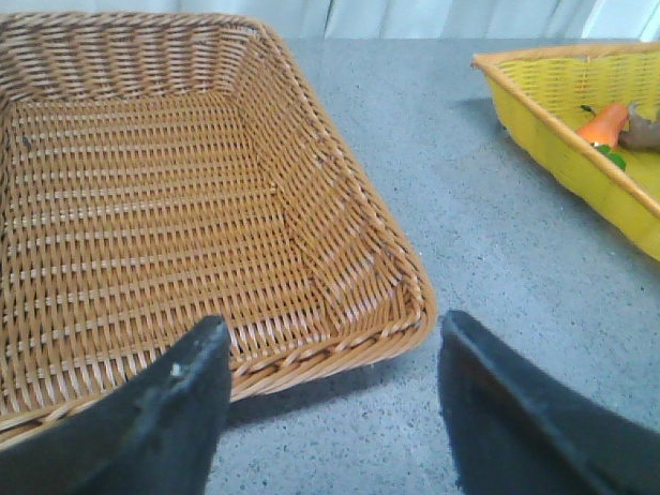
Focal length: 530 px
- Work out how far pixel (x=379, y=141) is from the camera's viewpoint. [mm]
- 481 mm
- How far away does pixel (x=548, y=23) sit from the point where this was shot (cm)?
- 72.3 cm
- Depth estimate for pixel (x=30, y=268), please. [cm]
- 29.8 cm
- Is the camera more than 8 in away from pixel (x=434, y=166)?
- Yes
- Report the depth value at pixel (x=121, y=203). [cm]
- 34.4 cm
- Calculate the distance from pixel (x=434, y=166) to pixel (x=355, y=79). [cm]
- 15.2 cm
